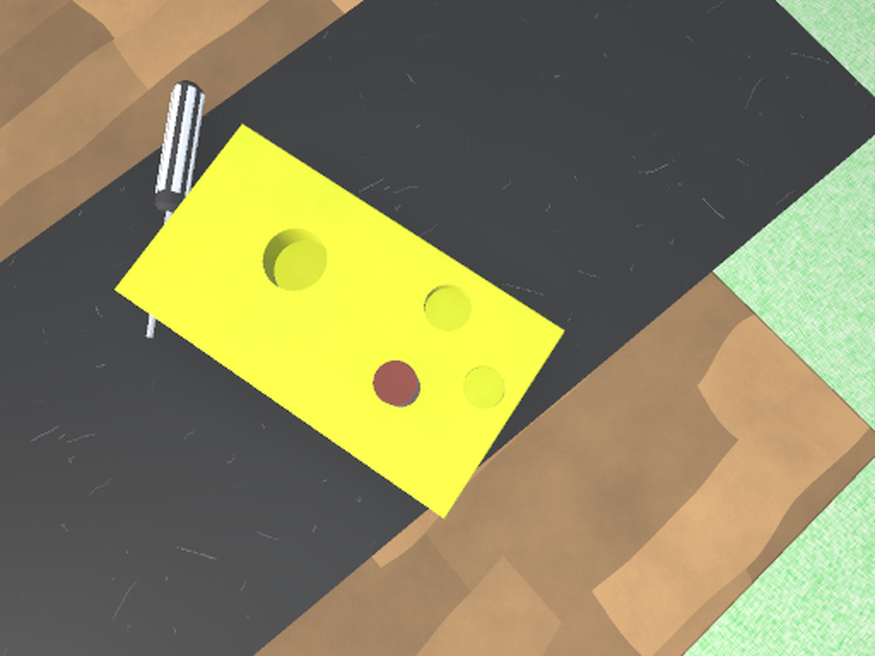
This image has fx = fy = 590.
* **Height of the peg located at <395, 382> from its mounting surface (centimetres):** 3.0 cm
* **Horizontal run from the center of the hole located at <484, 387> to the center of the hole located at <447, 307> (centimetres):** 3.8 cm
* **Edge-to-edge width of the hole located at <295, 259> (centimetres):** 2.9 cm
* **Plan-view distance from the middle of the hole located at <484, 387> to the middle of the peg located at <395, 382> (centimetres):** 3.6 cm
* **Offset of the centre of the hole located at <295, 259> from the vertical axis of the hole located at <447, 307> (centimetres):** 7.2 cm
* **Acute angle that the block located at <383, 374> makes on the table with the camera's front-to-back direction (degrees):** 53°
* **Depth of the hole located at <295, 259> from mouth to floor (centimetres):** 1.8 cm
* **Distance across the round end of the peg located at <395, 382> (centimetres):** 1.7 cm
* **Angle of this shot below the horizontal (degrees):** 81°
